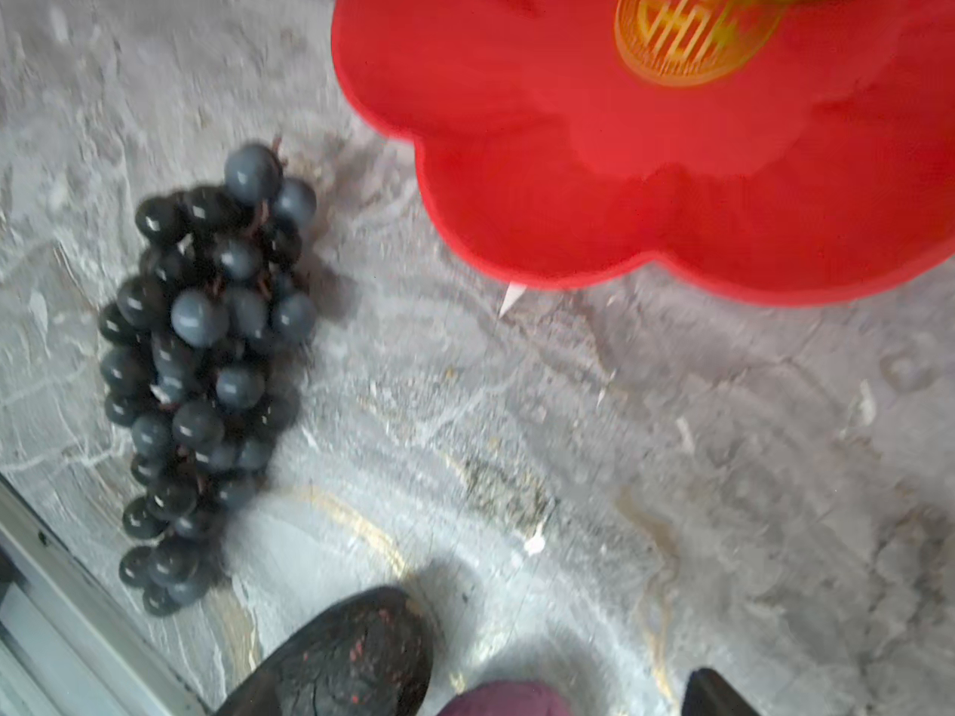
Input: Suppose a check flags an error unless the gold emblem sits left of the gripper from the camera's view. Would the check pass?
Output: no
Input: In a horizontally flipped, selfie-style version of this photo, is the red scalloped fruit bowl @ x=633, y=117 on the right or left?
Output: left
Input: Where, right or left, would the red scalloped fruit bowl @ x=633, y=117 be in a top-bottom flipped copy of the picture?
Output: right
